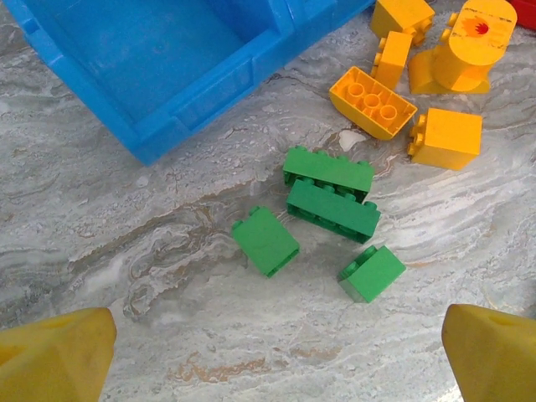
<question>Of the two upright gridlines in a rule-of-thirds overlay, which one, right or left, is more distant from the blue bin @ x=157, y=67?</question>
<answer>right</answer>
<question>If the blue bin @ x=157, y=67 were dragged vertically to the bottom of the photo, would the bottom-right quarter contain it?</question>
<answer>no</answer>
